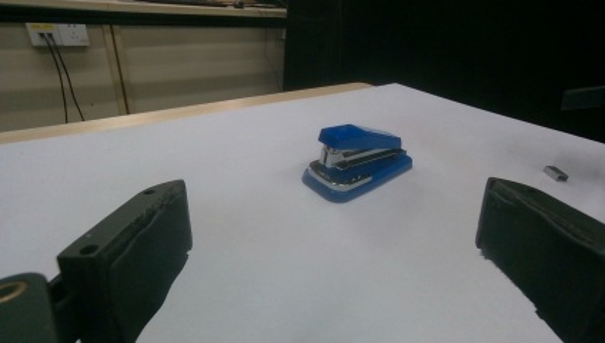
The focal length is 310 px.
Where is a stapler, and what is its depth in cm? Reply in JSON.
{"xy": [364, 159], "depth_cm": 31.8}
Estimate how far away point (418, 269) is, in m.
0.227
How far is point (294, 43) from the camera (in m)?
1.708
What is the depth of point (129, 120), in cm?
46.4
